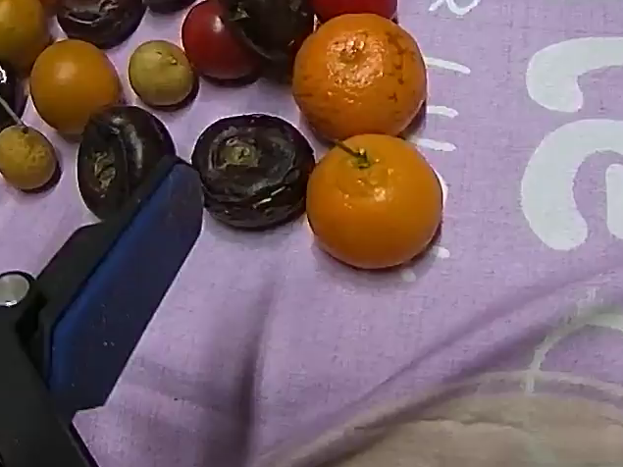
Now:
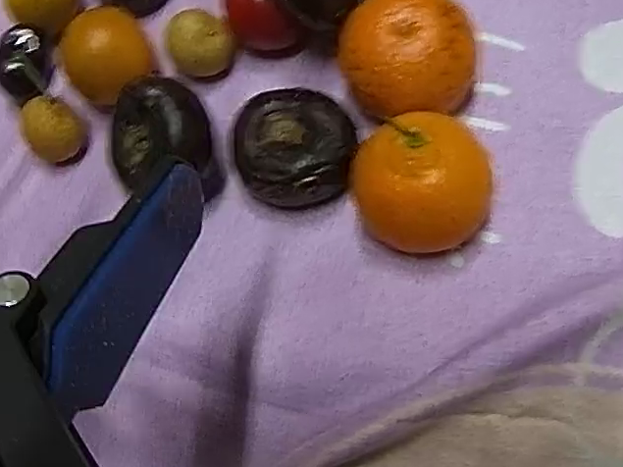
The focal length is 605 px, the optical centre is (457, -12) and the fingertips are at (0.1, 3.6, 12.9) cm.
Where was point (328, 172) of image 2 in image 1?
[283, 193]
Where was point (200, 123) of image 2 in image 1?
[163, 149]
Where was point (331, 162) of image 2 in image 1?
[285, 184]
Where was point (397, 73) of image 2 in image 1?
[348, 98]
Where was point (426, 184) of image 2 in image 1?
[375, 202]
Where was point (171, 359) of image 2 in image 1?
[143, 374]
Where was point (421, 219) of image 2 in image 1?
[371, 236]
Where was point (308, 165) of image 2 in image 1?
[264, 187]
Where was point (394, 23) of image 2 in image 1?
[344, 50]
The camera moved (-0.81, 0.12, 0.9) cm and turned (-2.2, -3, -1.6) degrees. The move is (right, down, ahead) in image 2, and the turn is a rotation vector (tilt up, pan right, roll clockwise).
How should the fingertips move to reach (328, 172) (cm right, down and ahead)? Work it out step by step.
In image 1: (283, 193)
Lens distortion: too large to triangulate
Estimated depth ≈ 17.0 cm
Right of the camera ≈ -3.8 cm
Down from the camera ≈ 5.4 cm
Offset = (right, down, depth) − fingertips = (-3.8, 5.4, 17.0) − (0.1, 3.6, 12.9) = (-3.9, 1.8, 4.1) cm
Between the fingers? no
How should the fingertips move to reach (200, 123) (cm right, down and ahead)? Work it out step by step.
In image 1: (163, 149)
Lens distortion: too large to triangulate
Estimated depth ≈ 16.9 cm
Right of the camera ≈ -7.8 cm
Down from the camera ≈ 4.1 cm
Offset = (right, down, depth) − fingertips = (-7.8, 4.1, 16.9) − (0.1, 3.6, 12.9) = (-7.9, 0.5, 4.0) cm
Between the fingers? no
